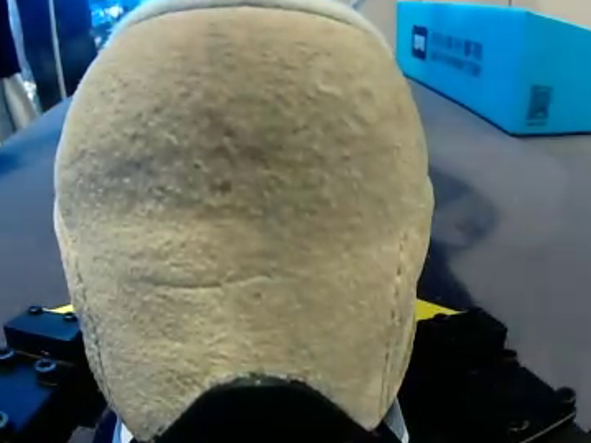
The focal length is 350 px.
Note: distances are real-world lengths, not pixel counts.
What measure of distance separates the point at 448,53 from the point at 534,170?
25.2 cm

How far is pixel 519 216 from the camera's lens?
207 mm

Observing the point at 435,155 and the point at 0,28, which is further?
the point at 0,28

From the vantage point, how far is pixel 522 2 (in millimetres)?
1513

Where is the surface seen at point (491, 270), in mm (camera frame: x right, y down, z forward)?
(107, 31, 168)

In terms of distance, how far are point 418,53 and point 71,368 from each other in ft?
1.982

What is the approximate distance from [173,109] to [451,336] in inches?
3.12

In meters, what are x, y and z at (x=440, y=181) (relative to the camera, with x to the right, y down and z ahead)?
(0.112, -0.027, 0.250)

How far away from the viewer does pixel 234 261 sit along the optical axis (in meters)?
0.054

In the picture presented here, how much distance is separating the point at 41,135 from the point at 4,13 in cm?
98.8

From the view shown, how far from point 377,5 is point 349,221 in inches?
72.63

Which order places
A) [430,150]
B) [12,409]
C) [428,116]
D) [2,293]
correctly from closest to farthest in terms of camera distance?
[12,409], [2,293], [430,150], [428,116]

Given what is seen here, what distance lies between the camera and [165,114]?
4.9cm

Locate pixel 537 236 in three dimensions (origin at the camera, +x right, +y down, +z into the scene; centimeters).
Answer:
(15.9, 1.7, 18.8)

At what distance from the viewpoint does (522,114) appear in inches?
12.46

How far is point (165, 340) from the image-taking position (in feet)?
0.179

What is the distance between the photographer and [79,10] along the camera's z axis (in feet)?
4.896

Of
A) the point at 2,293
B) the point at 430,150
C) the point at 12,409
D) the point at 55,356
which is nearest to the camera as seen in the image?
the point at 12,409

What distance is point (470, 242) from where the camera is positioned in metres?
0.188

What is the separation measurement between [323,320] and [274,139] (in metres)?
0.031

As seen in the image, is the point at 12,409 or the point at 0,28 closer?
the point at 12,409

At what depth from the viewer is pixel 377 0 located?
1.475 meters

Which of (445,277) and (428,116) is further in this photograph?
(428,116)
